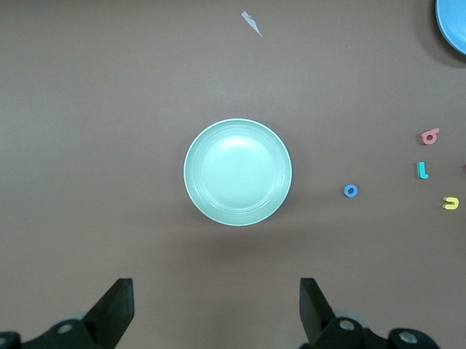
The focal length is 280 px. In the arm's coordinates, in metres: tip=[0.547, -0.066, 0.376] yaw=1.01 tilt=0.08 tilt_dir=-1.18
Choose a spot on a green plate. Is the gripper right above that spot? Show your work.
Green plate: at (238, 172)
Spot straight below the gripper: (239, 179)
Error right in the image ≈ -0.001 m
Error up in the image ≈ 0.013 m
Image right, in the arm's axes = (cos(yaw), sin(yaw)) = (cos(1.01), sin(1.01)) = (0.532, 0.847)
Image up, in the arm's axes = (-sin(yaw), cos(yaw)) = (-0.847, 0.532)
Move = error right × image right + error up × image up = -0.001 × (0.532, 0.847) + 0.013 × (-0.847, 0.532) = (-0.012, 0.006) m
New position = tip + move = (0.547, -0.066) + (-0.012, 0.006) = (0.535, -0.060) m
Distance to move = √((-0.012)² + 0.006²) = 0.013 m
Lined up (within 0.02 m)? 0.013 < 0.02, so yes
